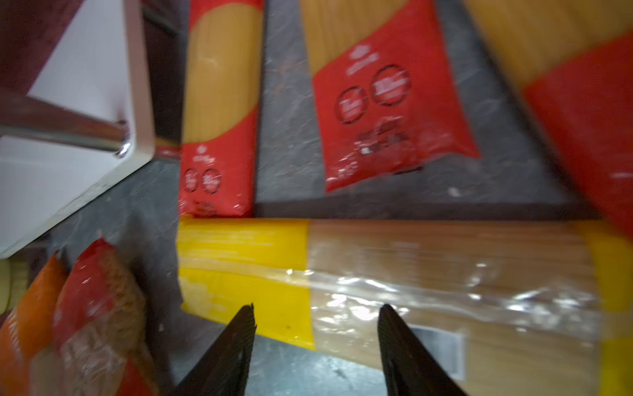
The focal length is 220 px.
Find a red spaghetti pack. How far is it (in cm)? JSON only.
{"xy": [392, 121], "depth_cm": 12.5}
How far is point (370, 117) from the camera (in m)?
0.130
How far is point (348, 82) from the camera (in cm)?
13.7
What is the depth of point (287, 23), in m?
0.195
